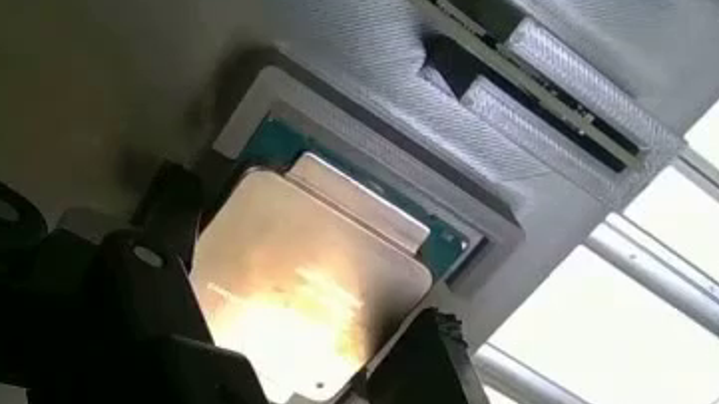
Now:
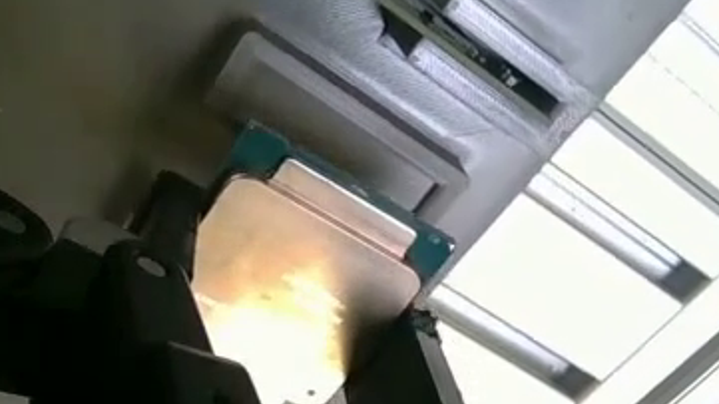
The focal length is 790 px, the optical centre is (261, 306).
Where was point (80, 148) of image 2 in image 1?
[71, 193]
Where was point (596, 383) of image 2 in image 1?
out of view
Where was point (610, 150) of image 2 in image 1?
[682, 193]
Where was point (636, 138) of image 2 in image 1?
[713, 180]
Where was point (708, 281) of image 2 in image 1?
out of view
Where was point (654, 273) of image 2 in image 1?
out of view
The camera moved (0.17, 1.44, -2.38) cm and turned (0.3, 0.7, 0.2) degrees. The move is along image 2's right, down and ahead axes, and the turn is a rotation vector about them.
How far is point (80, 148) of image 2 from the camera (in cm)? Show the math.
In image 1: (71, 193)
Lens distortion: small
Corrected for the turn = (71, 193) rotated by (-0.3, -0.7, -0.2) degrees = (61, 198)
Disparity in y = 198 - 148 = 50 px
Pixels from centre = 198 - 306 = -108 px
Depth = (focal length · move down - pixels from centre · move ahead) / disparity = (790 · 1.44 - (-108) · (-2.38)) / 50 = (1137.6 - 257.04) / 50 = 880.56 / 50 = 17.6 cm
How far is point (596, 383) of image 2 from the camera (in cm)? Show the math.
In image 1: out of view, so can't triangulate
Estimated depth ≈ 22.4 cm
